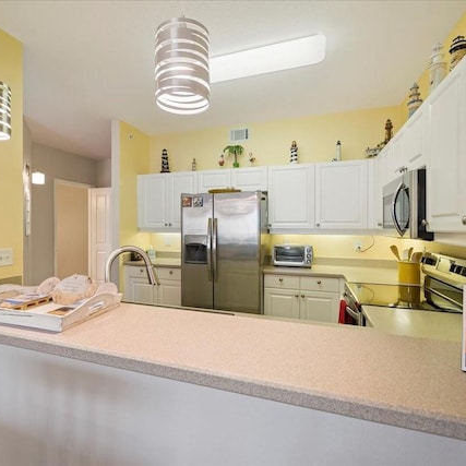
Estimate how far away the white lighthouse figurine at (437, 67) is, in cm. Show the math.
Endpoints: (435, 44), (436, 87)
Actual size ≈ 23.7 cm
Size in the image = √((436 − 435)² + (87 − 44)²) = 43 px
Focal length ≈ 280 px
Distance from the camera = focal length × actual size ÷ size in the image = 280 × 23.7 ÷ 43 = 154.3 cm
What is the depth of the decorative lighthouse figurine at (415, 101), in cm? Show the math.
Endpoints: (416, 82), (409, 117)
Actual size ≈ 25.9 cm
Size in the image = √((416 − 409)² + (117 − 82)²) = 36 px
Distance from the camera = focal length × actual size ÷ size in the image = 280 × 25.9 ÷ 36 = 201.4 cm
